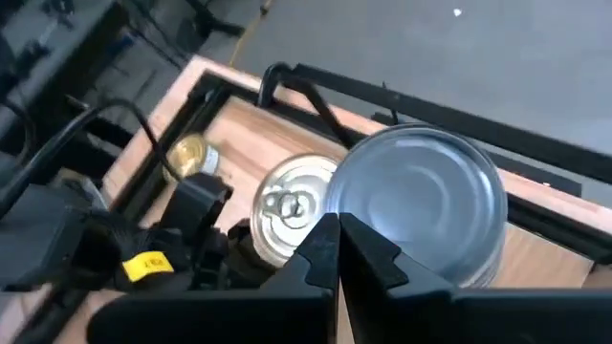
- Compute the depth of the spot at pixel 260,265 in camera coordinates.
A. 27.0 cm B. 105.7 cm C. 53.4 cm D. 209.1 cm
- A. 27.0 cm
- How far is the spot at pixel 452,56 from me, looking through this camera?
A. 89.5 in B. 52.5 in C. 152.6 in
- B. 52.5 in
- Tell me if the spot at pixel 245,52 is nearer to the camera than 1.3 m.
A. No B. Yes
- A. No
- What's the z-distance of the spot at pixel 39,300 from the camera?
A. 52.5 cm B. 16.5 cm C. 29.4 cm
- A. 52.5 cm
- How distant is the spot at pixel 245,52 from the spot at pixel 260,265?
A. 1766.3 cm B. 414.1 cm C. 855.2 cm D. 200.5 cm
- D. 200.5 cm
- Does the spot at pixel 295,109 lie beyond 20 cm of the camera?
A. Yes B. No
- A. Yes
